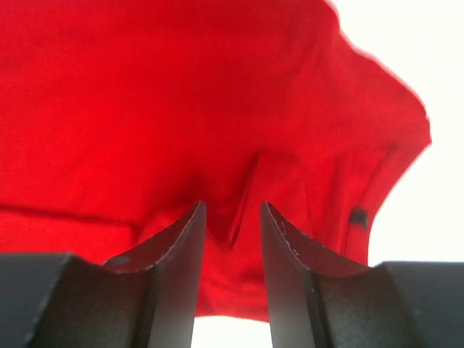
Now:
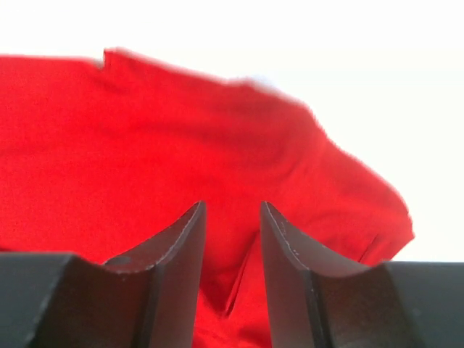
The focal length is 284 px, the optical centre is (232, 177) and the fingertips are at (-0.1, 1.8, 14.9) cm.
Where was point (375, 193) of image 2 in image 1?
[390, 94]
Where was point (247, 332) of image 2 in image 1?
[251, 274]
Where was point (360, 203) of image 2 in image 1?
[374, 107]
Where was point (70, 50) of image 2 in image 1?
out of view
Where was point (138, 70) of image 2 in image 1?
out of view
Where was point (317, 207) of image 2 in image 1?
[327, 115]
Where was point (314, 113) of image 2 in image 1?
out of view
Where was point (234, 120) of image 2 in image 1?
[235, 10]
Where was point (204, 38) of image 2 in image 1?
out of view
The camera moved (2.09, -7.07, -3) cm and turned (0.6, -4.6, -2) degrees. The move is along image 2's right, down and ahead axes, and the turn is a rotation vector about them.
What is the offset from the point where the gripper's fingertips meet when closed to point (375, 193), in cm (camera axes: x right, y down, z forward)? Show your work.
Same point in image 1: (390, 94)
Lens distortion: small
Corrected for the turn = (390, 94) rotated by (-0.6, 4.6, 2) degrees = (424, 99)
Shift in y = 99 - 193 = -94 px
Pixels from centre = 99 - 177 = -78 px
Depth = (focal length × move down - pixels from centre × move ahead) / shift = (284 × (-7.07) - (-78) × (-3)) / (-94) = (-2007.88 - 234) / (-94) = -2241.88 / (-94) = 23.8 cm
Right of the camera = (x - centre x) × depth / focal length = (375 - 232) × 23.8 / 284 = 12.0 cm
Down from the camera = (y - centre y) × depth / focal length = (193 - 177) × 23.8 / 284 = 1.3 cm
From the fingertips = (right, down, depth) - fingertips = (12.0, 1.3, 23.8) - (-0.1, 1.8, 14.9) = (12.1, -0.5, 8.9) cm
Would closing now pinch that exact spot? no
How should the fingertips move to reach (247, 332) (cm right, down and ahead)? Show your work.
Same point in image 1: (251, 274)
Lens distortion: small
Corrected for the turn = (251, 274) rotated by (-0.6, 4.6, 2) degrees = (271, 279)
Shift in y = 279 - 332 = -53 px
Pixels from centre = 279 - 177 = 102 px
Depth = (focal length × move down - pixels from centre × move ahead) / shift = (284 × (-7.07) - 102 × (-3)) / (-53) = (-2007.88 - (-306)) / (-53) = -1701.88 / (-53) = 32.1 cm
Right of the camera ≈ 1.7 cm
Down from the camera ≈ 17.7 cm
From the fingertips = (right, down, depth) - fingertips = (1.7, 17.7, 32.1) - (-0.1, 1.8, 14.9) = (1.8, 15.9, 17.2) cm
Would closing now pinch that exact spot? no
